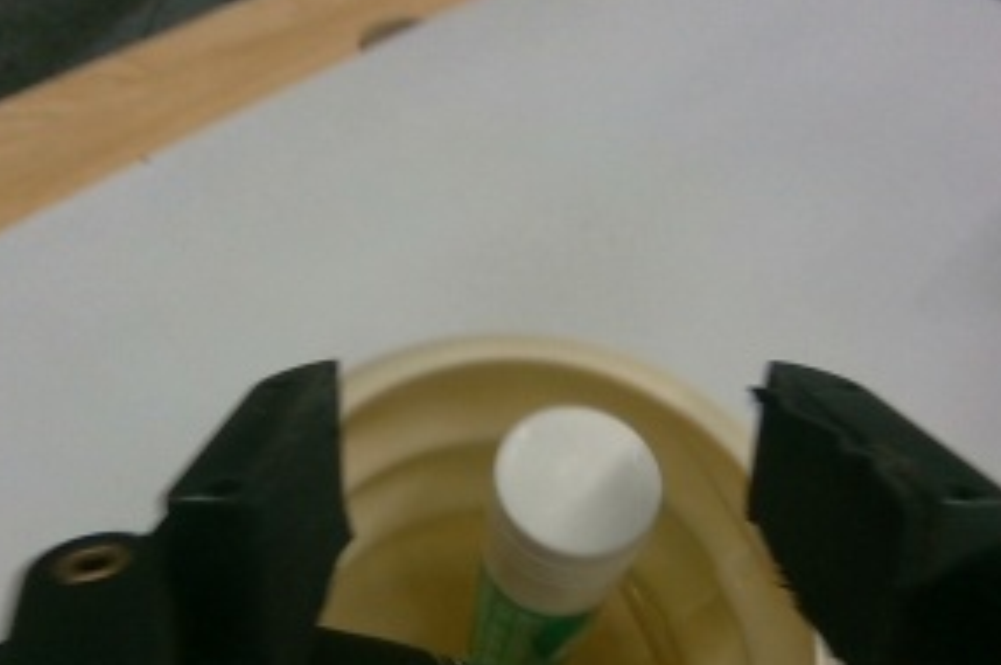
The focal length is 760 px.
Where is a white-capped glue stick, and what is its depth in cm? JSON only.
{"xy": [575, 505], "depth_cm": 11.1}
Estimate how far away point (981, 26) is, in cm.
39.0
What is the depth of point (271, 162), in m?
0.292
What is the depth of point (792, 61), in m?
0.359
